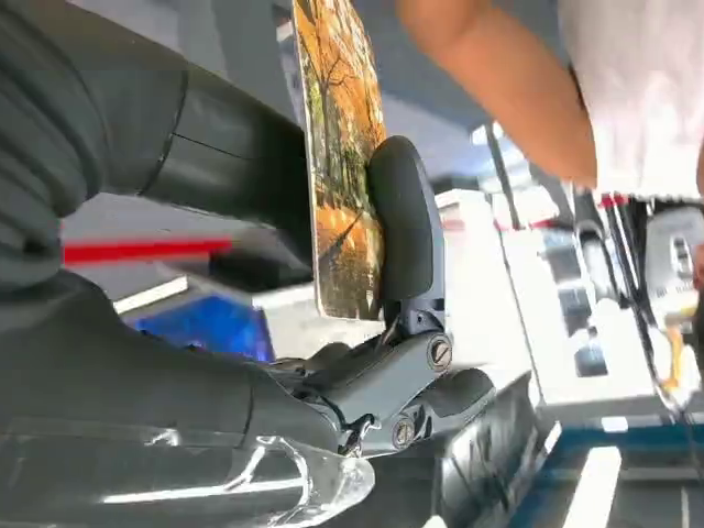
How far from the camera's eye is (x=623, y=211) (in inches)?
62.79

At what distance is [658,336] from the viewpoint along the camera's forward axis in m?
1.545

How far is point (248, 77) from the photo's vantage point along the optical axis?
1181 mm

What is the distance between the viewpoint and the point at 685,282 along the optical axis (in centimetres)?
143.8
